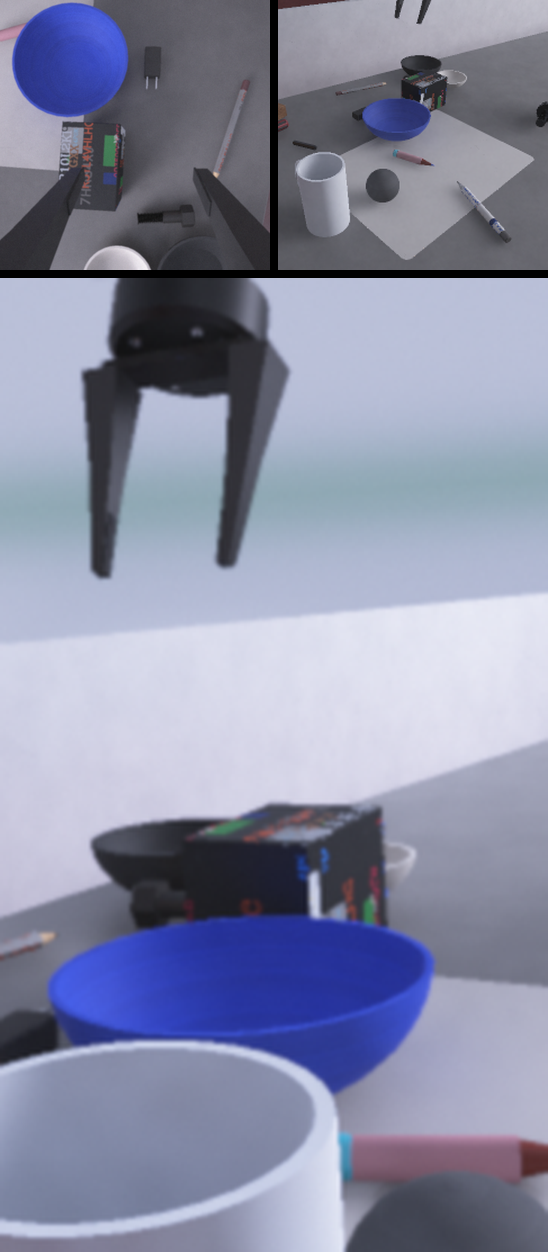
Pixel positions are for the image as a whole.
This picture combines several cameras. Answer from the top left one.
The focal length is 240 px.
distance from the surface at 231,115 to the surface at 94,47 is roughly 21.3 centimetres
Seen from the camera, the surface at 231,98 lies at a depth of 33.9 centimetres.
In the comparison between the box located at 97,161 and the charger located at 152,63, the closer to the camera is the box.
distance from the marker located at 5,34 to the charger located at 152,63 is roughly 21.2 centimetres
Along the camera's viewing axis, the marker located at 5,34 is 34.3 centimetres out.
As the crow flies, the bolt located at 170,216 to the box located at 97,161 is 12.5 centimetres.
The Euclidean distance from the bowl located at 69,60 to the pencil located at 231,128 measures 24.3 centimetres.
